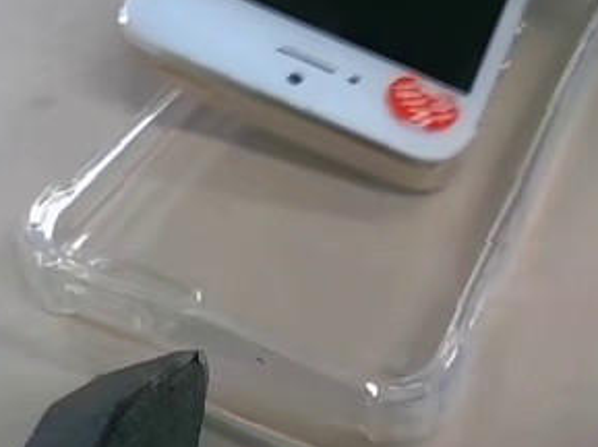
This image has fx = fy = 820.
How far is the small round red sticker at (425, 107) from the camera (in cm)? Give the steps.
True size ≈ 1.1 cm
Edges: (390, 90), (454, 122)
Apparent size = sqrt((454 - 390)^2 + (122 - 90)^2) = 72 px
Distance = focal length * true size / apparent size = 820 * 1.1 / 72 = 12.5 cm
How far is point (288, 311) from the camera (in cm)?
11.6
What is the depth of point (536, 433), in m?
0.11
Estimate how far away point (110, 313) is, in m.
0.11
